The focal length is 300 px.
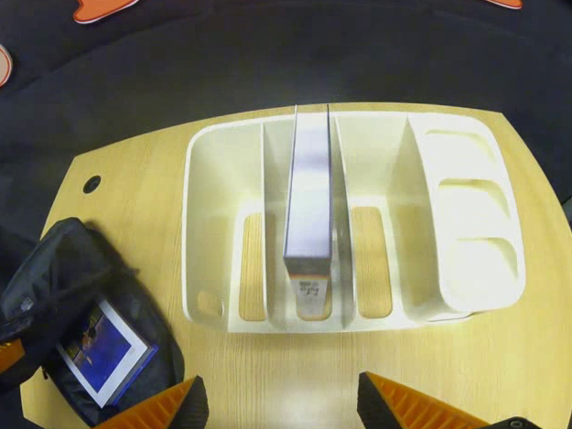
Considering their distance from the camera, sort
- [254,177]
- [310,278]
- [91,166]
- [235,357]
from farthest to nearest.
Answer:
[91,166] > [254,177] > [235,357] > [310,278]

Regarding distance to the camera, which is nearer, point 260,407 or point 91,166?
point 260,407

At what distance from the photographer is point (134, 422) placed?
0.244 feet

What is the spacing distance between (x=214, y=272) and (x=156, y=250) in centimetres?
17.4

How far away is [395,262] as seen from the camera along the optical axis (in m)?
0.373

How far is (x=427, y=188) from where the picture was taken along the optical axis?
263mm

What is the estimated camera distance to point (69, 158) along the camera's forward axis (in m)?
0.663

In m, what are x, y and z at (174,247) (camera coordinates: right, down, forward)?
(-0.185, 0.058, 0.460)

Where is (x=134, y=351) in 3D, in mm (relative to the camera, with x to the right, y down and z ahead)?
(-211, 208, 325)

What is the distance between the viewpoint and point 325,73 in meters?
0.475

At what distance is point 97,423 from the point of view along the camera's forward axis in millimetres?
277

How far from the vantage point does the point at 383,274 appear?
1.216ft

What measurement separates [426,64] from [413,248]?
37.7cm

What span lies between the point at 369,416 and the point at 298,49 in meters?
0.517

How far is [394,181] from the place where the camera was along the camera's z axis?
1.252ft

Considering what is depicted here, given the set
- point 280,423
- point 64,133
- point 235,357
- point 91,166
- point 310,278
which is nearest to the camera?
point 310,278

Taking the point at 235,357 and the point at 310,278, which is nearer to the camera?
the point at 310,278

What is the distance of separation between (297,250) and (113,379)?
0.376 m

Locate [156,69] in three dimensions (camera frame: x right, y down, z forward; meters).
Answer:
(-0.221, -0.309, 0.431)

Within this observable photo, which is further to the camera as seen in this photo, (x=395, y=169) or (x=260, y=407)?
(x=395, y=169)

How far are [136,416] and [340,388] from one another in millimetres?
293

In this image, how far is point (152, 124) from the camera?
2.000 feet

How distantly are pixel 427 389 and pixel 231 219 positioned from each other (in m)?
0.382
